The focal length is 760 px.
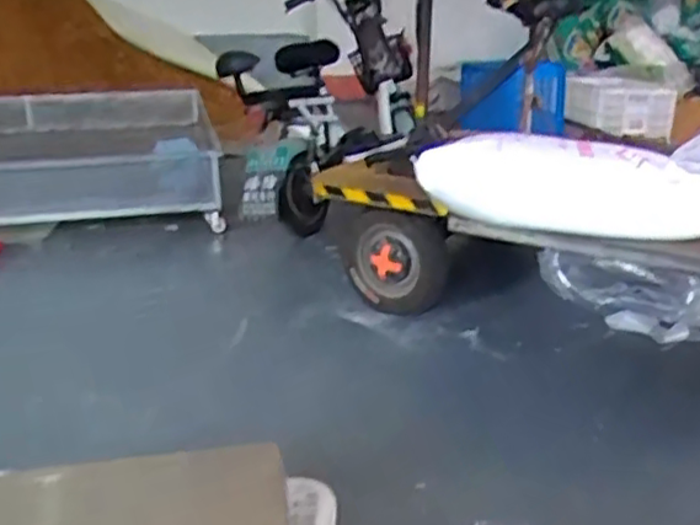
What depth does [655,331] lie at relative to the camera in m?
2.248

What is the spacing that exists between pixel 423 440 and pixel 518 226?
22.81 inches

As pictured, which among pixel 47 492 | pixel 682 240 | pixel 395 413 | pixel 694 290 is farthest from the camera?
pixel 694 290

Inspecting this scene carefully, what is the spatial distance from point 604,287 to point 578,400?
0.555m

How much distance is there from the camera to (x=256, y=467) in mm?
891

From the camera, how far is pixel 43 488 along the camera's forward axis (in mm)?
834

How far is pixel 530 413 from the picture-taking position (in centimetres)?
200.4

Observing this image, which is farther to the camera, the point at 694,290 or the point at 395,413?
the point at 694,290

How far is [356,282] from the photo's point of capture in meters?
2.586

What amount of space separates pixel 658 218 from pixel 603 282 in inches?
27.55

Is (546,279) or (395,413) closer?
(395,413)

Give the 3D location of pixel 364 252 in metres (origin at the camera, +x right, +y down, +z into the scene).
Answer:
(0.051, -0.033, 2.582)

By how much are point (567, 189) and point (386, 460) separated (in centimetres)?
78.3

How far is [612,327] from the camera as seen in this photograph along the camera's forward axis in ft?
7.540

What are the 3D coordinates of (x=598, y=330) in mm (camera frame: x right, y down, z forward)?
(756, 206, 2301)

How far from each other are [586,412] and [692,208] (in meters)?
0.579

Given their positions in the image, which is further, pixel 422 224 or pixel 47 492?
pixel 422 224

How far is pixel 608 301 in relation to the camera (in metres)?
2.401

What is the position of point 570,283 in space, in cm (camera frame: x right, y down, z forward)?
(72.0, 6.8, 247.5)

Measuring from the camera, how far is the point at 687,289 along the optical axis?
2309mm

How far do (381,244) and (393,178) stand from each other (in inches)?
13.76

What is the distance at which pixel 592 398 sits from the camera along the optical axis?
6.574 feet

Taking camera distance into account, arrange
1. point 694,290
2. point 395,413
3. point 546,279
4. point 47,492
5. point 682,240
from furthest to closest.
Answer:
point 546,279 → point 694,290 → point 395,413 → point 682,240 → point 47,492
